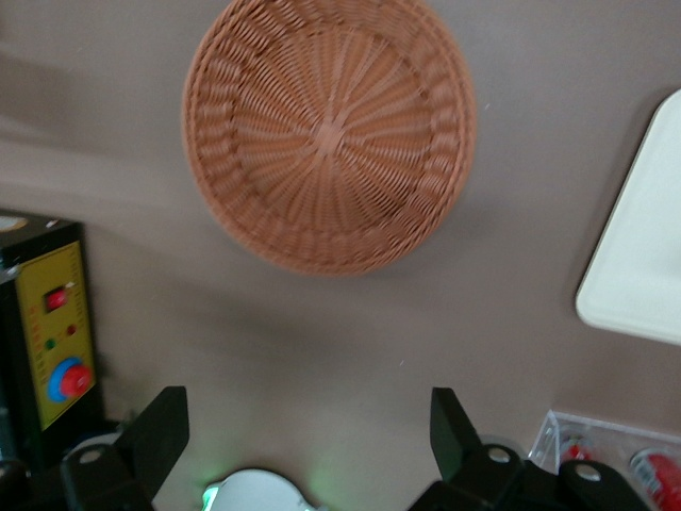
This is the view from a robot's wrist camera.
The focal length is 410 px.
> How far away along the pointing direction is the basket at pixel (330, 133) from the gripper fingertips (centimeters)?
31.2
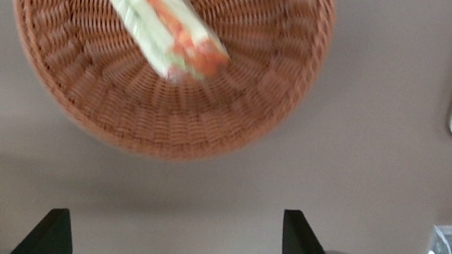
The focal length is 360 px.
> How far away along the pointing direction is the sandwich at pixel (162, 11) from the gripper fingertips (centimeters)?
13.3
